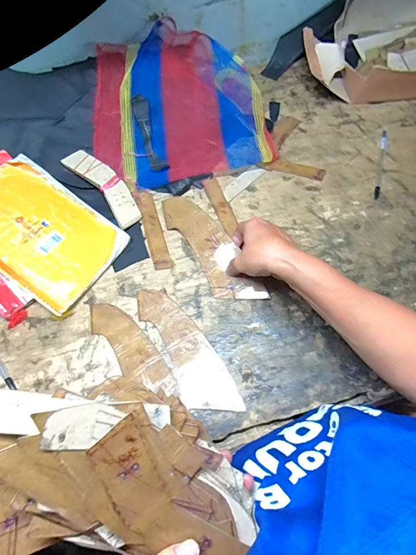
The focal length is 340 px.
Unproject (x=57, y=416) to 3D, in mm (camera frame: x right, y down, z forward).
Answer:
(-97, 89, 217)

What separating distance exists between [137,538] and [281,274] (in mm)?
265

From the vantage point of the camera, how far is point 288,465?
29.3cm

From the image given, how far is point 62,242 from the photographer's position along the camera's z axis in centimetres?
46.5

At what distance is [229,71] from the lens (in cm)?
55.1

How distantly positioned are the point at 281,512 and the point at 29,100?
1.987 ft

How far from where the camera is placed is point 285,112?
0.594 m

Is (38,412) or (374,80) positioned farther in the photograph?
(374,80)

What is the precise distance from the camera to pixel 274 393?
0.405m

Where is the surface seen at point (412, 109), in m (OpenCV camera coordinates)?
(0.354, -0.290, 0.585)

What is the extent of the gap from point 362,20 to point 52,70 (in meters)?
0.560

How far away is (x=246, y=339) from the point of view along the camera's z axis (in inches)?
17.15

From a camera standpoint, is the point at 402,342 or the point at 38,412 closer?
the point at 38,412

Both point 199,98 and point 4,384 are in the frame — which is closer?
point 4,384

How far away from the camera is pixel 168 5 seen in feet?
1.774

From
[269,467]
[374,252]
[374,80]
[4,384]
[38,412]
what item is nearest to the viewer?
[38,412]

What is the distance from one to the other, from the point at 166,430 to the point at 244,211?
0.354 metres

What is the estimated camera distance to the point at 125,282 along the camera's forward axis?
47.3cm

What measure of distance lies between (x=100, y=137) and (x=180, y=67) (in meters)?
0.179

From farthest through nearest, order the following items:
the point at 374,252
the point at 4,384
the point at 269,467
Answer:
the point at 374,252
the point at 4,384
the point at 269,467

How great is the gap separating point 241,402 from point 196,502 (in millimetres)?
161

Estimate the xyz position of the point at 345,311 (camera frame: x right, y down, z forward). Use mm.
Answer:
(140, 34, 345)

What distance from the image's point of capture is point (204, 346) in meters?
0.431
